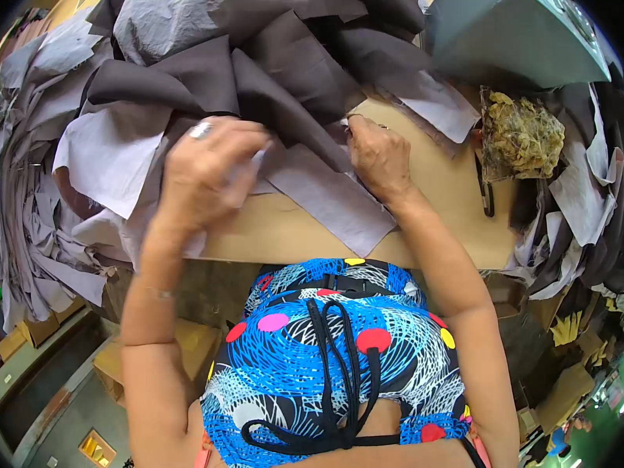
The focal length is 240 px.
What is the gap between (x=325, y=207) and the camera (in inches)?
12.59

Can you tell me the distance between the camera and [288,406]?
0.145 meters

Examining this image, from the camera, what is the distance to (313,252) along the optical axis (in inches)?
13.08

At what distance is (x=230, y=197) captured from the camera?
18.9 centimetres

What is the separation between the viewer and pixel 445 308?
0.854 feet

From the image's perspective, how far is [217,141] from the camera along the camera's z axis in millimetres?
165

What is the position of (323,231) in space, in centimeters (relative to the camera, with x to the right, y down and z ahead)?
(1.6, -0.3, 32.6)

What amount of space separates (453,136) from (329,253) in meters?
0.235

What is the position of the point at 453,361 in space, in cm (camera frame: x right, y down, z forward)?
(13.1, 11.5, 16.8)

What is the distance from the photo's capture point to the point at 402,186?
0.259 metres

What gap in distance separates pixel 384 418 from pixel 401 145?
268mm

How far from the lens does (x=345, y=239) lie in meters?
0.329

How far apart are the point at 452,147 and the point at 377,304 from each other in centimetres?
23.9

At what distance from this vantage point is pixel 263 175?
12.07 inches

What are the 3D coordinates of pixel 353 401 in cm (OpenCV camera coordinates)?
(3.0, 11.6, 13.5)
